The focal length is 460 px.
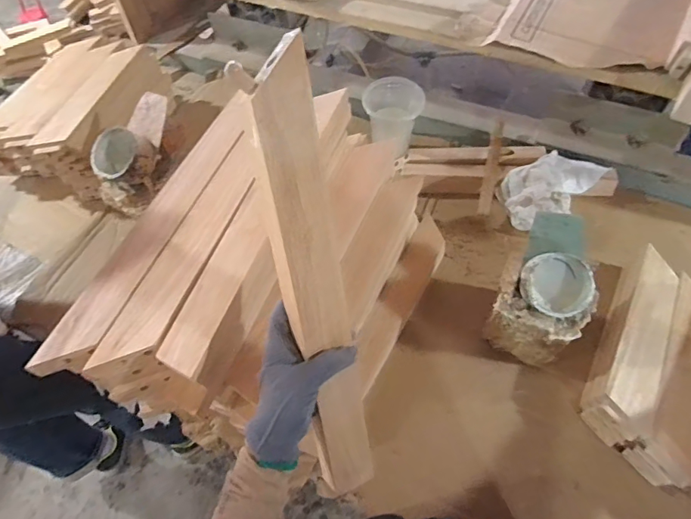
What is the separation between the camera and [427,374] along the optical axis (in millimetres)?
728

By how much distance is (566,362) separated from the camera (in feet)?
2.658

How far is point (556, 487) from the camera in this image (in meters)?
0.655

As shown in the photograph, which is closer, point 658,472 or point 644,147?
point 658,472

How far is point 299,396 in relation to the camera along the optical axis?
1.351 feet

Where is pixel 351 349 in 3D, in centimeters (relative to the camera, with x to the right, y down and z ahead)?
(0.6, 8.4, 42.7)

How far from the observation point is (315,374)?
41.9 centimetres

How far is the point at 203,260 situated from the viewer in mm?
525

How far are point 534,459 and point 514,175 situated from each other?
0.486 meters

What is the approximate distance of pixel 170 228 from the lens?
552mm

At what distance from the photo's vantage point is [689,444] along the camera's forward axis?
0.602m

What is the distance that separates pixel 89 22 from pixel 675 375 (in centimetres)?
286.7

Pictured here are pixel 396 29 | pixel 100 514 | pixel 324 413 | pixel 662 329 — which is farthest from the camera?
pixel 100 514

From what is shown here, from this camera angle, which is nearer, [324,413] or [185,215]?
[324,413]

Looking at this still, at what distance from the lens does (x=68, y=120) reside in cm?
85.5

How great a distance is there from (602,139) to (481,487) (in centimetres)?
69.5

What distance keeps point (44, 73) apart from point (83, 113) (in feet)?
0.544

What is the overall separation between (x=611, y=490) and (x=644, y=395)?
150mm

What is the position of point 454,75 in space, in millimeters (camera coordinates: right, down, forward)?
(517, -872, 2169)

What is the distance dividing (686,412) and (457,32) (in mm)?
649

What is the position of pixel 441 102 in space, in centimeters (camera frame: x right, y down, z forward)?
(21.5, -35.3, 103.1)

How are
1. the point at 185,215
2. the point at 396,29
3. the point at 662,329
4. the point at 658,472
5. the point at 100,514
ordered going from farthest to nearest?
the point at 100,514
the point at 396,29
the point at 662,329
the point at 658,472
the point at 185,215
